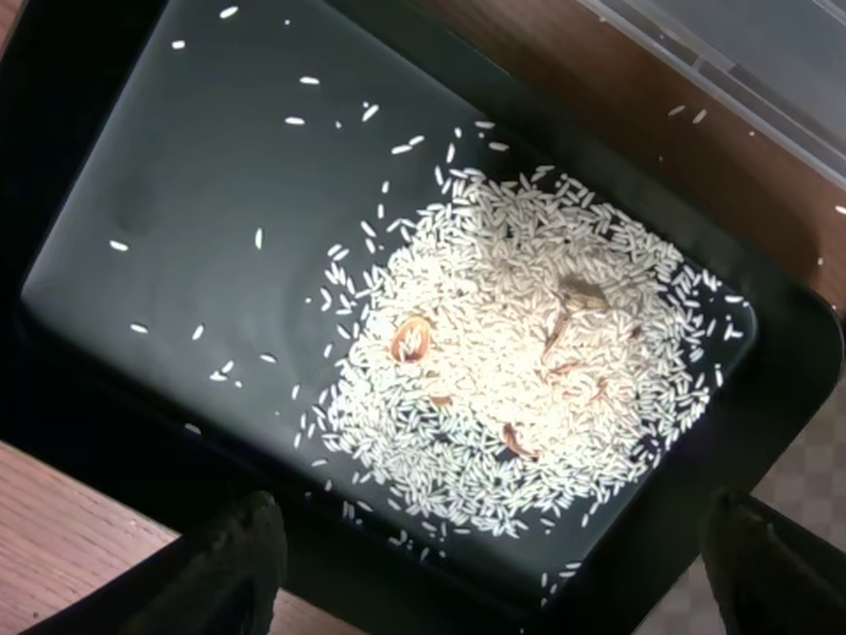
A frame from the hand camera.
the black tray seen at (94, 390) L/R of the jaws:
Left
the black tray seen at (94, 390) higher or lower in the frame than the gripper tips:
Higher
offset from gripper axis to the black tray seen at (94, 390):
Left by 15.2 centimetres, then down by 4.9 centimetres
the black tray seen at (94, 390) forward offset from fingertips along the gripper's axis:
11.3 centimetres
